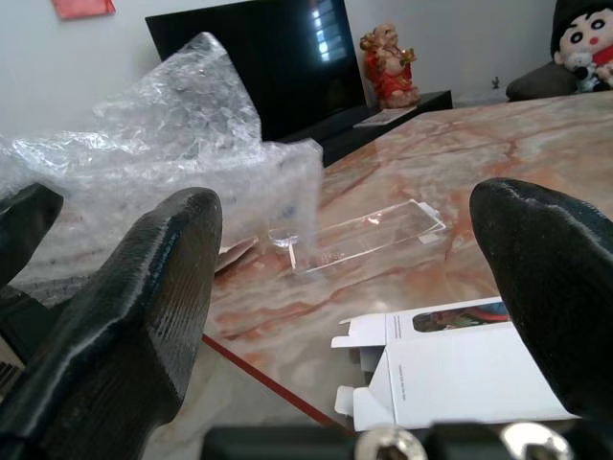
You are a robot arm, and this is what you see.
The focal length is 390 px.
The spot at column 247, row 326 sits 393 millimeters from the camera.
The range from the camera to the spot at column 544, row 198 is 76 millimeters.
The real-world distance between the spot at column 459, row 345 and the spot at column 102, row 218 is approximately 226 millimeters.
The depth of the spot at column 102, row 218 is 173 millimeters.
Checking the spot at column 200, row 43 against the spot at column 459, row 345, the farther from the camera turns out to be the spot at column 459, row 345.
Out of the spot at column 511, row 411 and the spot at column 591, row 269, the one further from the camera is the spot at column 511, row 411.
Straight-line distance, the spot at column 511, row 411 to the spot at column 247, row 326: 248 millimeters.
Measured point to point, the spot at column 544, row 198 and the spot at column 591, row 269 are 20 millimeters apart.
